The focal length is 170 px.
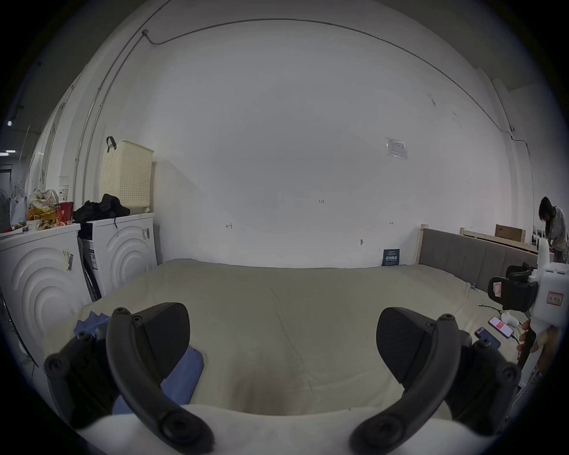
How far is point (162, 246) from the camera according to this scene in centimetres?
116.6

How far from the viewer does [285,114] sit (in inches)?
41.95

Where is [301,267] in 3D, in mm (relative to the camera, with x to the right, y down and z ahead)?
(120, 288, 1202)

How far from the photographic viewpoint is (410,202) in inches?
45.81

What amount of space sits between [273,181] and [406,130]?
4.221ft

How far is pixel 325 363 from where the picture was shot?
1.157 feet

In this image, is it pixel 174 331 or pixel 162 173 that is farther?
pixel 162 173

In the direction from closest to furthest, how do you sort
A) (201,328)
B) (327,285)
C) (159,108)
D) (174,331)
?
(174,331)
(201,328)
(327,285)
(159,108)

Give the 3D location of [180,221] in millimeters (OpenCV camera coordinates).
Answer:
(-805, -50, 1146)

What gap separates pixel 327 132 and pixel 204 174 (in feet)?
3.128

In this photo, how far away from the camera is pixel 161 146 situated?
106.7 centimetres

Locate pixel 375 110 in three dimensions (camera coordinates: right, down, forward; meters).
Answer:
(0.772, -0.994, 1.058)

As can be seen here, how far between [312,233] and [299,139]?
0.685 meters

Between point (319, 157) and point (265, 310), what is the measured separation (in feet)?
3.354

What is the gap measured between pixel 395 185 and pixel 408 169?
22.1cm

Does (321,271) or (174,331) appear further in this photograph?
(321,271)

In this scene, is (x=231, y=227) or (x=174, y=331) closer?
(x=174, y=331)

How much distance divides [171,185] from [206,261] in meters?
0.668

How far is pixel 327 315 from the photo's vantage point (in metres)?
0.583

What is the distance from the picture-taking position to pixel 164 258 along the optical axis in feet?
3.865

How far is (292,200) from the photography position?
1148 mm

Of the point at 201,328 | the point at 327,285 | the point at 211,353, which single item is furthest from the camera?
the point at 327,285

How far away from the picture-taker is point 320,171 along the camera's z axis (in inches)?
44.37
